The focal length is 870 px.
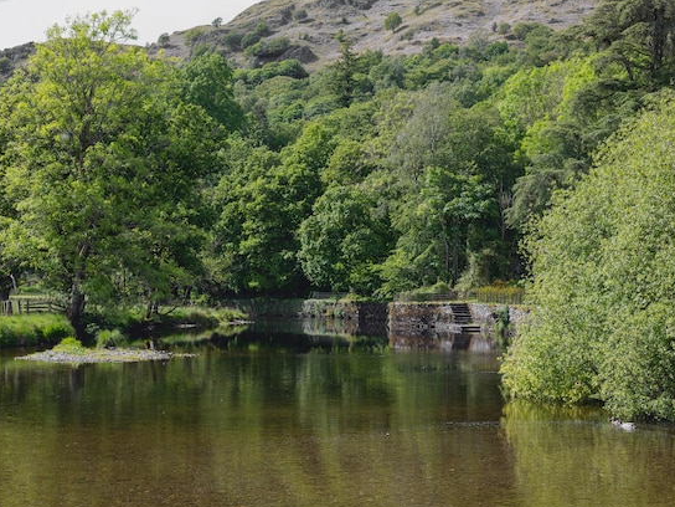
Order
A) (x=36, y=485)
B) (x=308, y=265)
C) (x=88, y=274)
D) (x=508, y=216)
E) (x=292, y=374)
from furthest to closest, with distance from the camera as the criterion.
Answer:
(x=308, y=265), (x=508, y=216), (x=88, y=274), (x=292, y=374), (x=36, y=485)

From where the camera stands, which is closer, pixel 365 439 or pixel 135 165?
pixel 365 439

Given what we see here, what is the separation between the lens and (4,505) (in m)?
14.9

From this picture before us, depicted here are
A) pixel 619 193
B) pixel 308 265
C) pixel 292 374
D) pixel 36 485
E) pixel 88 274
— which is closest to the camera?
pixel 36 485

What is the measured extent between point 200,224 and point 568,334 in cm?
3561

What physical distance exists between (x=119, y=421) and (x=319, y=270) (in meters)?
55.7

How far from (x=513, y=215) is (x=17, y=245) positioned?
3480 cm

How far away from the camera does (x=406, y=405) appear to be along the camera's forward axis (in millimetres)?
27121

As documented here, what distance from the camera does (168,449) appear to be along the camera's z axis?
19945 millimetres

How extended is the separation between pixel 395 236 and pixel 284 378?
154 ft

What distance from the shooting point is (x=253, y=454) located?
19421 mm

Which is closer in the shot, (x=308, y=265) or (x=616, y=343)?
(x=616, y=343)

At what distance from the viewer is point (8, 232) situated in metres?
46.0

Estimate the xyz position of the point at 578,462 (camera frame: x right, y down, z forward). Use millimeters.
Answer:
(5229, 4529, 18718)

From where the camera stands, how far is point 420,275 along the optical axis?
73154 mm

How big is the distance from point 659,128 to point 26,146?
109 feet

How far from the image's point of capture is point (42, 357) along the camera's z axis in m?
38.0

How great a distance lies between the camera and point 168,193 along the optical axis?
51208 millimetres

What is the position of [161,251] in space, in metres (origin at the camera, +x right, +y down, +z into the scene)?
(-10.60, -0.11, 52.30)

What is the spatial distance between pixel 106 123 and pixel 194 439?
3092cm

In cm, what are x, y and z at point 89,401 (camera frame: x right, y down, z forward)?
(-753, 451, 2635)

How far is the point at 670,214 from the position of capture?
2239 cm

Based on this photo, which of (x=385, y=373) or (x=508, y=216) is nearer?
(x=385, y=373)
